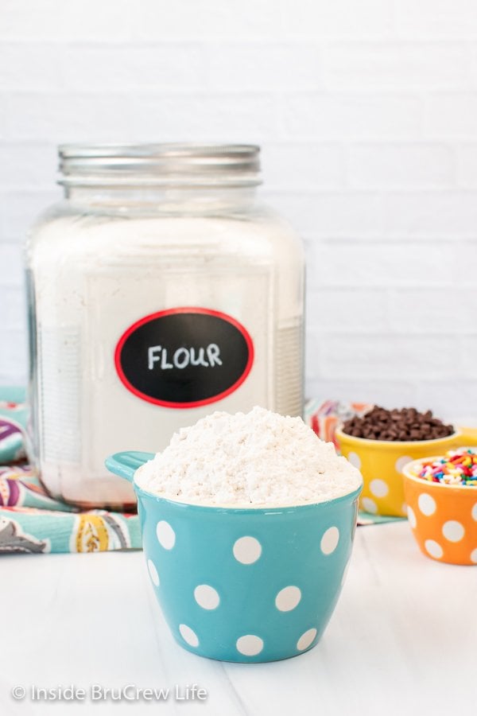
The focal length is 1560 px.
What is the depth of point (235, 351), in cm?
91.8
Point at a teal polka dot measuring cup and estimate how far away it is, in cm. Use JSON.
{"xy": [244, 569], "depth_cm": 73.9}
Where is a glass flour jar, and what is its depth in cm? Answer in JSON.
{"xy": [153, 306], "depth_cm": 90.4}
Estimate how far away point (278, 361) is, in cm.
93.6
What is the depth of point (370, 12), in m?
1.19
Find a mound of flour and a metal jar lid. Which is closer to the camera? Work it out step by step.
Mound of flour: pixel (248, 463), depth ≈ 75.0 cm
Metal jar lid: pixel (160, 164), depth ≈ 90.9 cm
Depths: 75.0 < 90.9
Answer: mound of flour
